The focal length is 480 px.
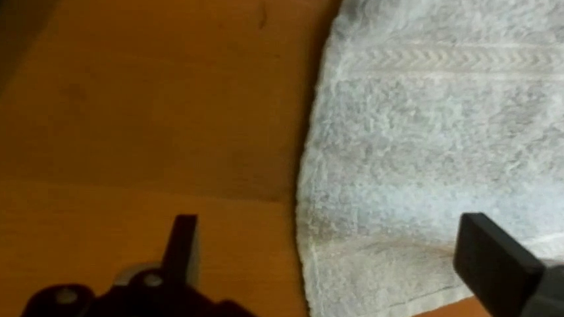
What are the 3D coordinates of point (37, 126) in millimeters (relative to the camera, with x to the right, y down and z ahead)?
(-78, -10, 148)

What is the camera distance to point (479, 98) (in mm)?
203

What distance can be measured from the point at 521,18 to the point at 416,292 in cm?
14.4

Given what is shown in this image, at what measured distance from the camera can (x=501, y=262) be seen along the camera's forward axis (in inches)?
5.38

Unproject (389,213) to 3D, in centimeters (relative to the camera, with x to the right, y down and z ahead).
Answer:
(4.6, 2.4, 21.4)

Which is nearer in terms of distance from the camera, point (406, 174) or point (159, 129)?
point (159, 129)

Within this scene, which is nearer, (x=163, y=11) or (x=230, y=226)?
(x=163, y=11)

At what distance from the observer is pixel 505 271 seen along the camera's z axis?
5.33 inches

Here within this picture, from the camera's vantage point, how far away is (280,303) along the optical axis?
0.23m

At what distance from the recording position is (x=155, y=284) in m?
0.11

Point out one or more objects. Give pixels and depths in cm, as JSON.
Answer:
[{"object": "white wrinkled terry towel", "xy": [481, 129], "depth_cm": 21.2}, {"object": "brown wooden tabletop", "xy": [112, 123], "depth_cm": 15.7}]

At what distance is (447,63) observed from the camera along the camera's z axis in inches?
7.44

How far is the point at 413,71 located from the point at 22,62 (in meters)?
0.13

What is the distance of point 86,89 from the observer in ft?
0.49

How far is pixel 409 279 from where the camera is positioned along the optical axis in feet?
0.83

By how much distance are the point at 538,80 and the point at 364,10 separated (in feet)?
0.29

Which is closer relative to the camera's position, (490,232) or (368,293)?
(490,232)

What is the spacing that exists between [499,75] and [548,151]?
0.06 m
